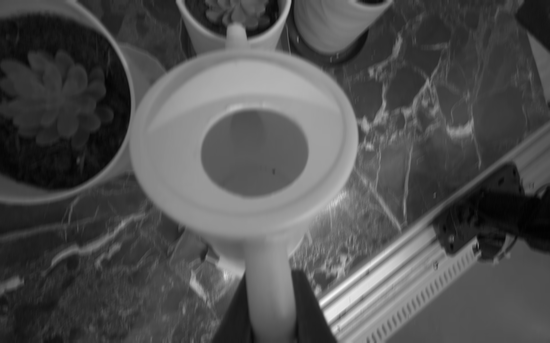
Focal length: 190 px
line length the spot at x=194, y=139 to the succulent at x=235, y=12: 16.6 cm
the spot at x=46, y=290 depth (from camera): 22.8 cm
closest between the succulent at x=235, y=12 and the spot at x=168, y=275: the succulent at x=235, y=12
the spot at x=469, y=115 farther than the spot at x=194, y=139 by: 27.8 cm
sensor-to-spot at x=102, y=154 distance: 15.4 cm
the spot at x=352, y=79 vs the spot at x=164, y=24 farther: the spot at x=352, y=79
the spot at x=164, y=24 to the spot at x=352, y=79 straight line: 26.9 cm
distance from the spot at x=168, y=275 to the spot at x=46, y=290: 13.3 cm
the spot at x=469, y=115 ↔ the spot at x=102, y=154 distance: 53.5 cm
